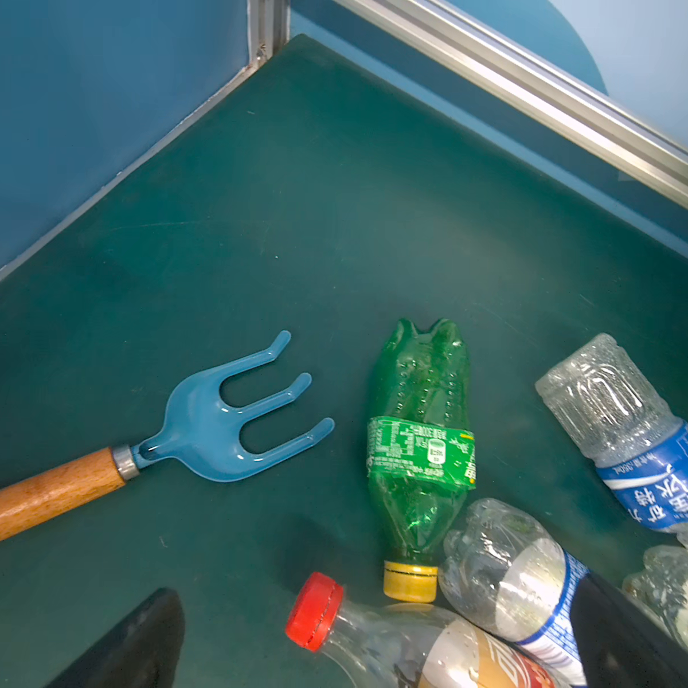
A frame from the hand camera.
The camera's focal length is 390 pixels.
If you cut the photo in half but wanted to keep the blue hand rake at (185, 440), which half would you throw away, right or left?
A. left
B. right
B. right

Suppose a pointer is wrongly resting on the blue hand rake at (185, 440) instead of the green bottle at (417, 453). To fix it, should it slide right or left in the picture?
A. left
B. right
B. right

